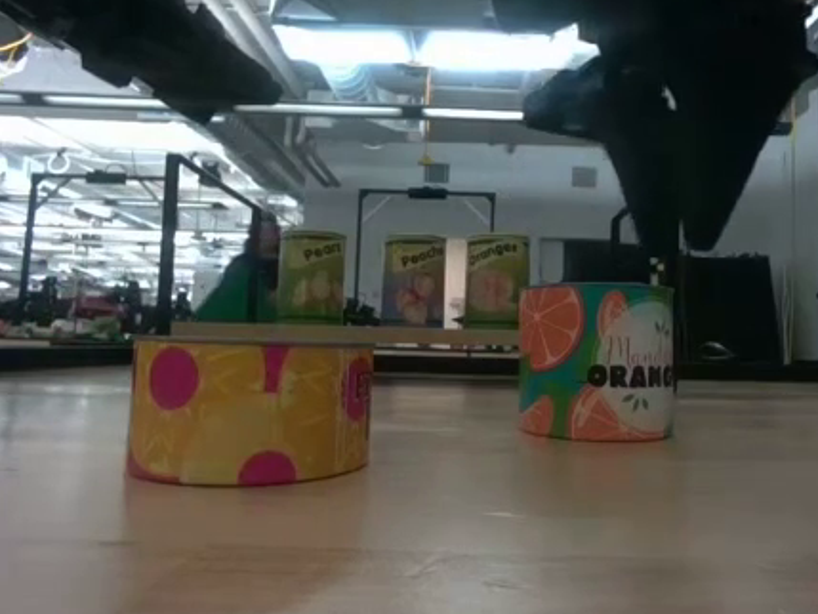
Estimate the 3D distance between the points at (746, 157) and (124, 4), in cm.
28.9
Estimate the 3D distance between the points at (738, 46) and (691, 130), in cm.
3.1
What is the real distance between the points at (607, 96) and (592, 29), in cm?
2.9
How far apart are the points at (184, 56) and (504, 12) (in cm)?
17.3
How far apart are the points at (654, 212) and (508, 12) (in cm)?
10.0
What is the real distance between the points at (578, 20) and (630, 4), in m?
0.027
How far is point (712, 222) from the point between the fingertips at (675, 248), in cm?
1.9
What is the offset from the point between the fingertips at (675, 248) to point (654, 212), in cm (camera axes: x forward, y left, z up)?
1.2, 0.5, 1.6
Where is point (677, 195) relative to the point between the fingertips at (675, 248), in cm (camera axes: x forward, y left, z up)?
2.0, -0.7, 2.4
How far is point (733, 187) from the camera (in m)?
0.235
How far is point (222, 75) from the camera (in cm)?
31.4
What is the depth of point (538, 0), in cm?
23.4
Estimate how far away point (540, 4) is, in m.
0.238
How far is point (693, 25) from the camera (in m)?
0.208
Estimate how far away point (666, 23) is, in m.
0.240
